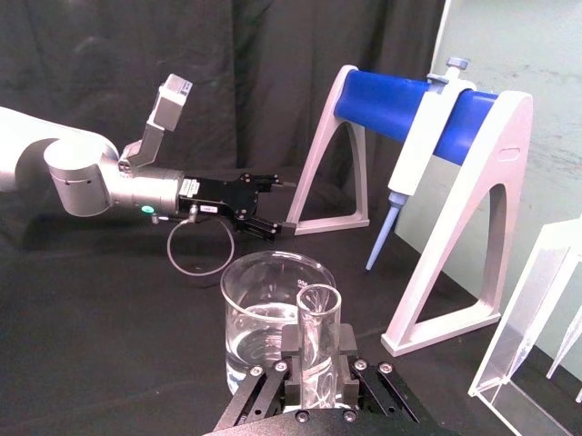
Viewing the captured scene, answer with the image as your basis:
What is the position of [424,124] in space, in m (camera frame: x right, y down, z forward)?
(0.134, -0.094, 0.356)

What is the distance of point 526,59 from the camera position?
2.295ft

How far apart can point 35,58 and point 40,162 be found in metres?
0.412

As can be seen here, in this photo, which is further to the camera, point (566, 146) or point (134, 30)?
point (134, 30)

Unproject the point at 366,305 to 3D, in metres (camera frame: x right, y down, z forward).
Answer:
(0.102, 0.117, 0.483)

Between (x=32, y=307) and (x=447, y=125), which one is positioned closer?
(x=447, y=125)

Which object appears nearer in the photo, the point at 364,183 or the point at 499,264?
the point at 499,264

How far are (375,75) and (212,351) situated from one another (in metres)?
0.404

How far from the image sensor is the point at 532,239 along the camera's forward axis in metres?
0.726

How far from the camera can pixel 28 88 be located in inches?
28.59

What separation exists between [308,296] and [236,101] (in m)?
0.803

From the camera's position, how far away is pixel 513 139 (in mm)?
318

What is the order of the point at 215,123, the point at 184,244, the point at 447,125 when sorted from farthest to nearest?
the point at 215,123, the point at 184,244, the point at 447,125

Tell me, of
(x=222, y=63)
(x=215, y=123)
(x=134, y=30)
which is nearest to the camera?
(x=134, y=30)

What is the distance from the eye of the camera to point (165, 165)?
0.883 meters

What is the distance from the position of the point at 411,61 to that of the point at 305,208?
1.589ft

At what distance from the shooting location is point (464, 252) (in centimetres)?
89.8

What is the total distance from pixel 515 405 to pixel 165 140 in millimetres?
812

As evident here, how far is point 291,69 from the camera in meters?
0.866

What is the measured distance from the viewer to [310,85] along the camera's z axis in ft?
2.939

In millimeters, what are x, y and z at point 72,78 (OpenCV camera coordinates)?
(-454, -293, 738)

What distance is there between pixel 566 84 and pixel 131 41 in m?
0.840

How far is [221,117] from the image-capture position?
861 mm
